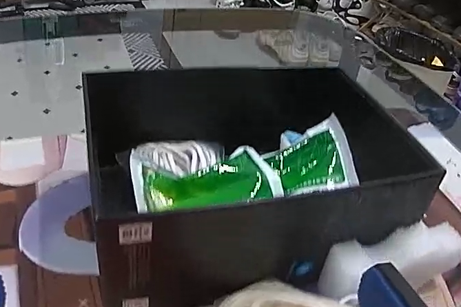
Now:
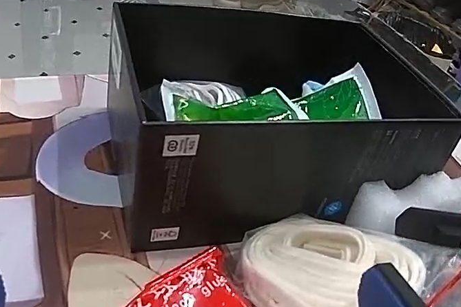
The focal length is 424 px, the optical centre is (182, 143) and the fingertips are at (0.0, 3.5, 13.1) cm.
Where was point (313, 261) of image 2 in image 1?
out of view
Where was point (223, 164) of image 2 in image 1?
[185, 241]
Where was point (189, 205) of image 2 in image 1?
[156, 279]
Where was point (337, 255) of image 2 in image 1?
out of view
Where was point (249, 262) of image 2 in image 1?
out of view
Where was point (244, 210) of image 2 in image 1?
[214, 277]
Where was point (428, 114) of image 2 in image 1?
[401, 170]
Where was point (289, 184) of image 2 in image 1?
[257, 250]
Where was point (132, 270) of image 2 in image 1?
out of view
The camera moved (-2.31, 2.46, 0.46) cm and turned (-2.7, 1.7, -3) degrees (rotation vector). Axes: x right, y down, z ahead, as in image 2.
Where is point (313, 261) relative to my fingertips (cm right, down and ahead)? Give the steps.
Match in image 1: out of view, so can't triangulate
Depth by eye ≈ 15.2 cm
Right of the camera ≈ 5.0 cm
Down from the camera ≈ 4.5 cm
Offset = (right, down, depth) - fingertips = (5.0, 4.5, 15.2) - (0.0, 3.5, 13.1) = (5.0, 1.0, 2.1) cm
Between the fingers? no
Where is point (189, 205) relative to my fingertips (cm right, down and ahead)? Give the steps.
Match in image 1: (156, 279)
Lens distortion: small
Corrected for the turn = (156, 279) rotated by (2.7, -1.7, 3) degrees = (137, 256)
Parallax in x = 137 - 189 = -52 px
Pixels from centre = 137 - 182 = -45 px
Depth = (focal length × move right - pixels from centre × move ahead) / parallax = (424 × (-2.31) - (-45) × 0.46) / (-52) = (-979.44 - (-20.7)) / (-52) = -958.74 / (-52) = 18.4 cm
Right of the camera = (x - centre x) × depth / focal length = (189 - 182) × 18.4 / 424 = 0.3 cm
Down from the camera = (y - centre y) × depth / focal length = (205 - 143) × 18.4 / 424 = 2.7 cm
Offset = (right, down, depth) - fingertips = (0.3, 2.7, 18.4) - (0.0, 3.5, 13.1) = (0.3, -0.8, 5.3) cm
Between the fingers? no
